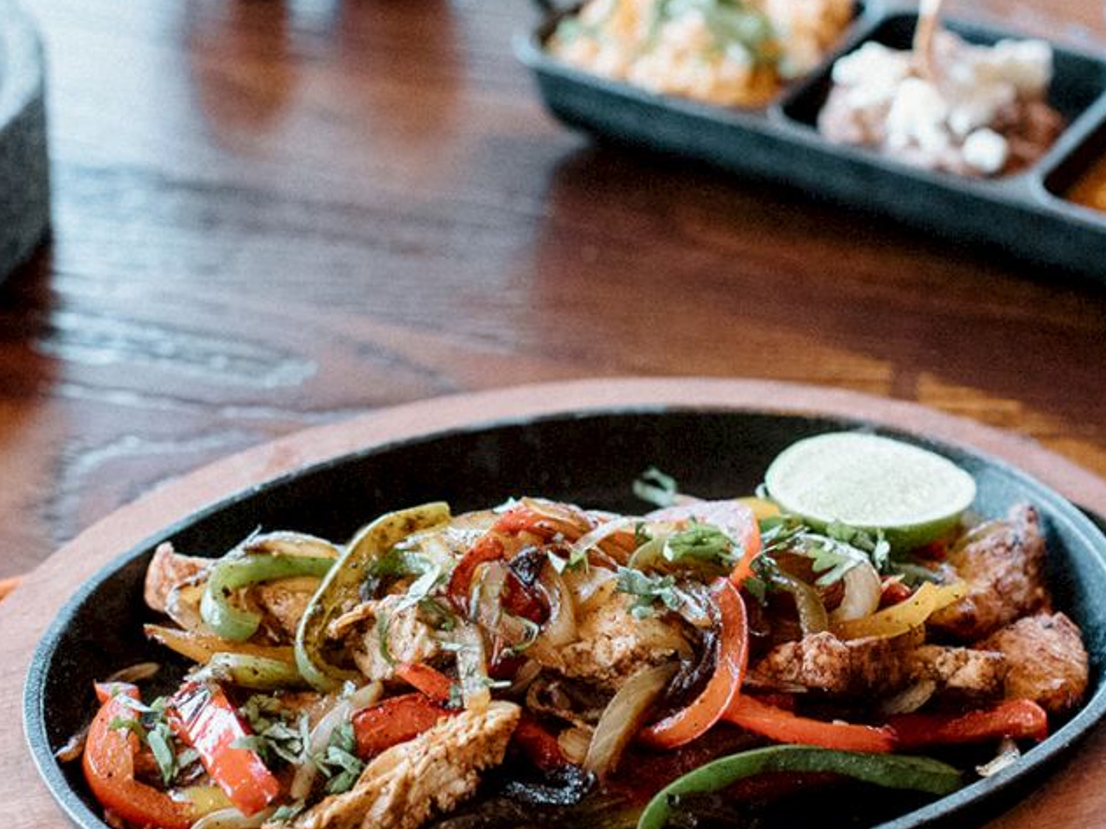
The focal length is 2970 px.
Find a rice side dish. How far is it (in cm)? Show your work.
Location: (709, 16)
Endpoints: (550, 35), (853, 2)
Span in pixels = √((853 - 550)² + (35 - 2)²) = 305 px
Physical span ≈ 9.1 cm
Depth = focal length × physical span / span in pixels = 2970 × 9.1 / 305 = 88.6 cm
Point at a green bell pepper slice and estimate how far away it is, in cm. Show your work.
Location: (783, 763)
Endpoints: (644, 810), (959, 772)
Span in pixels = √((959 - 644)² + (810 - 772)²) = 317 px
Physical span ≈ 6.5 cm
Depth = focal length × physical span / span in pixels = 2970 × 6.5 / 317 = 60.9 cm
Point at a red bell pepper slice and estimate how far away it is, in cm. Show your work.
Location: (896, 726)
Endpoints: (728, 717), (1047, 726)
Span in pixels = √((1047 - 728)² + (726 - 717)²) = 319 px
Physical span ≈ 6.8 cm
Depth = focal length × physical span / span in pixels = 2970 × 6.8 / 319 = 63.3 cm
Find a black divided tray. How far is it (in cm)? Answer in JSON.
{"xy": [1021, 195], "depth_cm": 82.2}
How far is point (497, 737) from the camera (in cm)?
61.5
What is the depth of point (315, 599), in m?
0.65
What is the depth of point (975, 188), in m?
0.83
